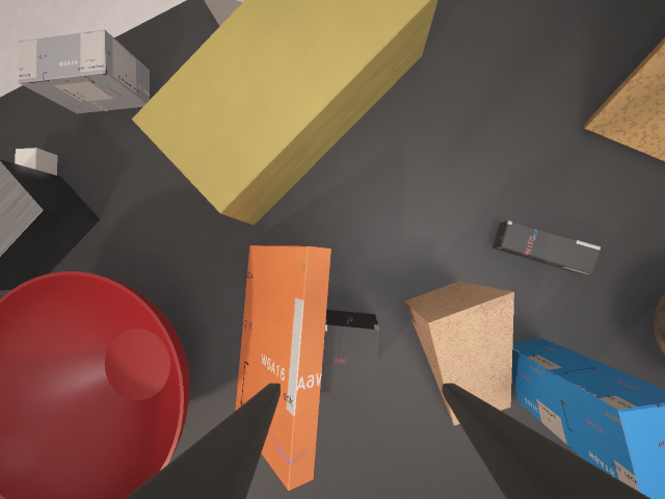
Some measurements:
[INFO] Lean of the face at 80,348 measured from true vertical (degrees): 47
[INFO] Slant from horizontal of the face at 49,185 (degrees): 90
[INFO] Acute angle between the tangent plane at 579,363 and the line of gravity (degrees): 0
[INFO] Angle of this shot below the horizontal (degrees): 84
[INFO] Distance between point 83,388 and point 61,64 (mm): 257
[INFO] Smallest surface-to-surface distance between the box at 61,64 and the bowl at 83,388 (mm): 147
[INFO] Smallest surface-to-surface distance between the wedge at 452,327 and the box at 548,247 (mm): 37
